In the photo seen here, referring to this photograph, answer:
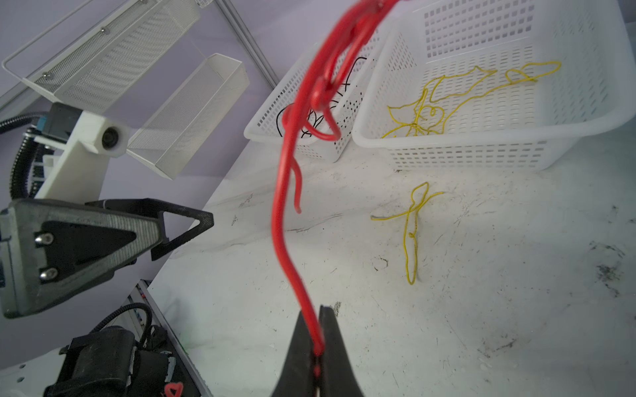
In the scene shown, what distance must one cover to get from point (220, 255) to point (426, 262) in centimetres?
41.7

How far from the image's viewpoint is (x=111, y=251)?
0.157 metres

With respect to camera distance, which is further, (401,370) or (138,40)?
(138,40)

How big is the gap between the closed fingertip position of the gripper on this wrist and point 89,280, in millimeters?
153

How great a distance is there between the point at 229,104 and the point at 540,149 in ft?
1.994

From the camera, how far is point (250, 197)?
0.569m

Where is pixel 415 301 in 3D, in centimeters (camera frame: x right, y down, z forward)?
(12.4, 12.6, 27.2)

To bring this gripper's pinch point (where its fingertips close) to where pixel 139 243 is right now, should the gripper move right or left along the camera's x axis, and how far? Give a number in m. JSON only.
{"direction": "left", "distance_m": 0.120}

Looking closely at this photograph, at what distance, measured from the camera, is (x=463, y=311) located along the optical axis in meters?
0.246

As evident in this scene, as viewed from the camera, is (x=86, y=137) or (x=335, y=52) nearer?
(x=335, y=52)

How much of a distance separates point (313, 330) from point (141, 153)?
65.1 centimetres

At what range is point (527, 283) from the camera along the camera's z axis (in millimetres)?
233

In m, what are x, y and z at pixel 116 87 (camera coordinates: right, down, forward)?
(-0.378, -0.187, 0.426)

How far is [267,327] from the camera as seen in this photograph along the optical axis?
352mm

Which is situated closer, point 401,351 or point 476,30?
point 401,351

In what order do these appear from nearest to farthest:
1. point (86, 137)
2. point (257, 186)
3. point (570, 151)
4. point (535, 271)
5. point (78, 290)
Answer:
1. point (78, 290)
2. point (86, 137)
3. point (535, 271)
4. point (570, 151)
5. point (257, 186)

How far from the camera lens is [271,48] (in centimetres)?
73.2

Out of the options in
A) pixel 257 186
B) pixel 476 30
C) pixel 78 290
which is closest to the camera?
pixel 78 290

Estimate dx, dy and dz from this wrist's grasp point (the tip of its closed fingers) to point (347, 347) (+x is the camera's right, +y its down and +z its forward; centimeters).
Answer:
(4.3, 13.4, 18.8)

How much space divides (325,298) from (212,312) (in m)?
0.241

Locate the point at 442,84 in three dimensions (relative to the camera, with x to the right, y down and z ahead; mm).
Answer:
(251, -197, 435)

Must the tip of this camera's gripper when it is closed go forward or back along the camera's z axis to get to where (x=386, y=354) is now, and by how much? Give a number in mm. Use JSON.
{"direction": "forward", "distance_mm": 164}

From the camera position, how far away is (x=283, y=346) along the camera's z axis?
323mm

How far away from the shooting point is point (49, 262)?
0.462 feet

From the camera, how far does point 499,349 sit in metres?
0.217

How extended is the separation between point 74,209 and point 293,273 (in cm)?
16.8

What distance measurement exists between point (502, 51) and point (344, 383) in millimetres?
560
